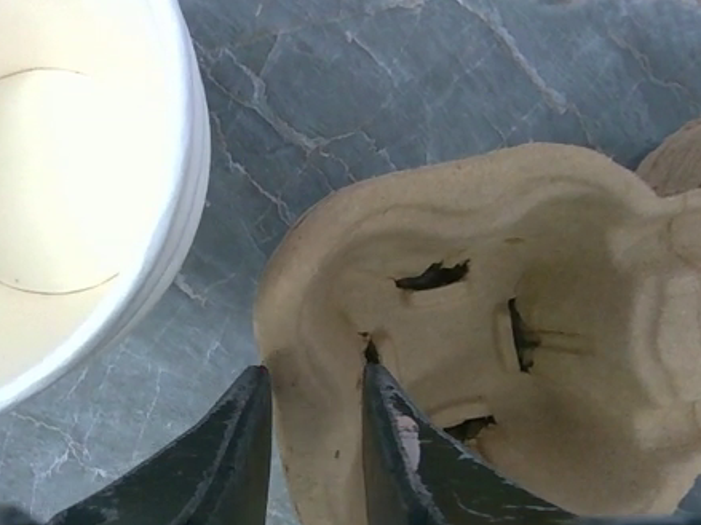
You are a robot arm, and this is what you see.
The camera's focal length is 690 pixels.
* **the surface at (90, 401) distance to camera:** 22.3 cm
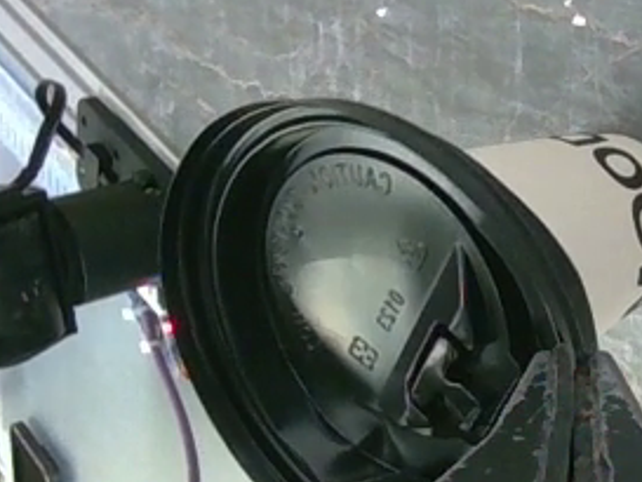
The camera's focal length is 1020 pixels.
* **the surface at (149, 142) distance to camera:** 64.7 cm
